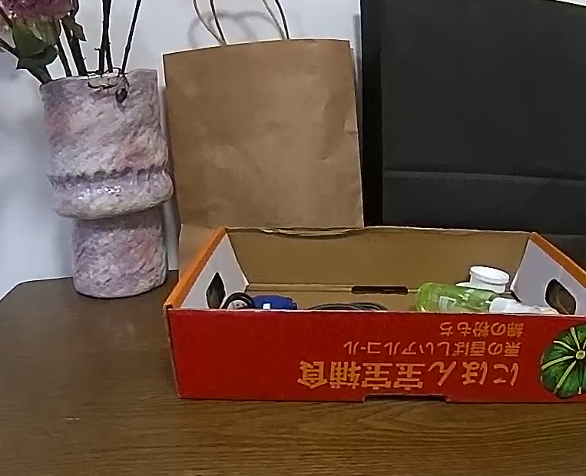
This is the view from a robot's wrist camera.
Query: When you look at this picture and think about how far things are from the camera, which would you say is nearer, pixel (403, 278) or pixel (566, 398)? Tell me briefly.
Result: Pixel (566, 398) sits closer.
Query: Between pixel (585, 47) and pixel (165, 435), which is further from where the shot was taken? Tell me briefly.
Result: Probably pixel (585, 47).
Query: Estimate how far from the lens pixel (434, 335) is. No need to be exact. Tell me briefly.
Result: The camera is 37cm from pixel (434, 335).
